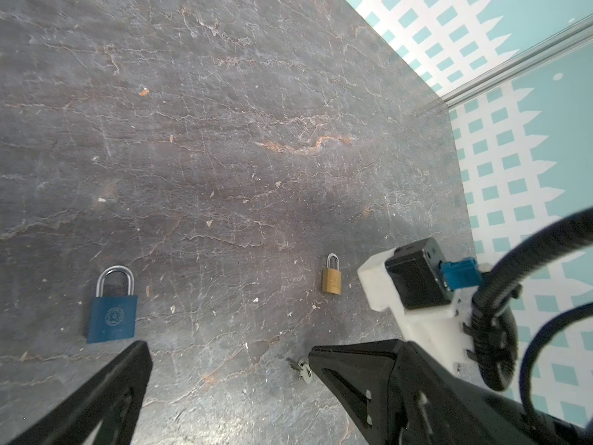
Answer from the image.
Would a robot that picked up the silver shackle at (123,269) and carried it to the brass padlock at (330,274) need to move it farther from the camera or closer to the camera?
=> farther
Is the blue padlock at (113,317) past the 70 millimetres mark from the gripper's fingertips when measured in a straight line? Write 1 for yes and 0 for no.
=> 1
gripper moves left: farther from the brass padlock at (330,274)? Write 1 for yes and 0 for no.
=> 1
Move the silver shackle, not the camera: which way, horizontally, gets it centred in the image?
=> right
